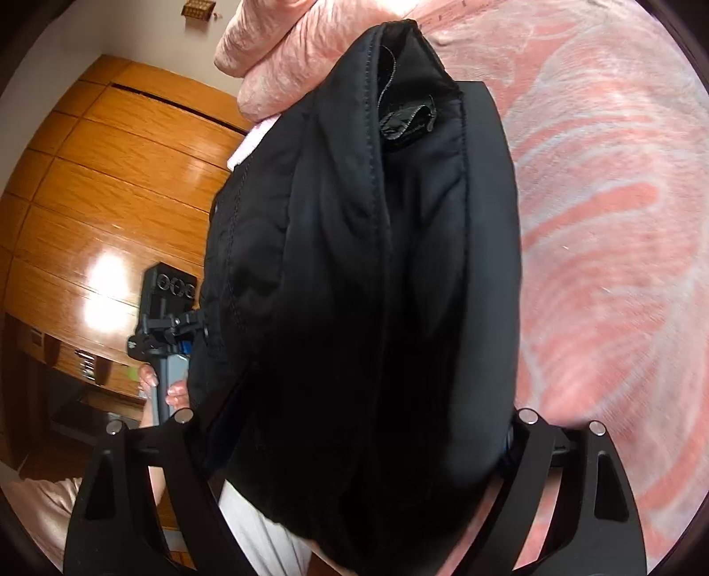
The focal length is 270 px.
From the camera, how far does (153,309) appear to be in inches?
9.84

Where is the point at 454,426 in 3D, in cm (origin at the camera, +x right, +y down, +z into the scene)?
(2.6, 3.5, 6.2)

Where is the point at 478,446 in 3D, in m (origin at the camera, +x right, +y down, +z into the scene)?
(0.032, 0.041, 0.058)

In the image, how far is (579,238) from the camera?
74 millimetres

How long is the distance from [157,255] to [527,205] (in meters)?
1.967

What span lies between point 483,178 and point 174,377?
0.343 meters

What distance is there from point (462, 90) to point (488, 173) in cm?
3.6

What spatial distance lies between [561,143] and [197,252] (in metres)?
1.972

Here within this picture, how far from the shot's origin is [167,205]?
1500 mm

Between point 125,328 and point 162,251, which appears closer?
point 125,328

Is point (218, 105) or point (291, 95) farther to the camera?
point (218, 105)

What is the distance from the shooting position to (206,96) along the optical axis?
63.81 inches

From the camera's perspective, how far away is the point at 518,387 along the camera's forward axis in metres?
0.081

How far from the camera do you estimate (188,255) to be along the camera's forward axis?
1.602 metres

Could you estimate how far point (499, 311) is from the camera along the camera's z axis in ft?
0.221

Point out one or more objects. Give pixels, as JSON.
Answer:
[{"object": "wooden wardrobe", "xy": [107, 200]}]

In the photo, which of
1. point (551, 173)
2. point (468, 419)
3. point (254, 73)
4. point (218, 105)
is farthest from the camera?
point (218, 105)

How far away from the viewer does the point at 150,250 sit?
142.5 cm
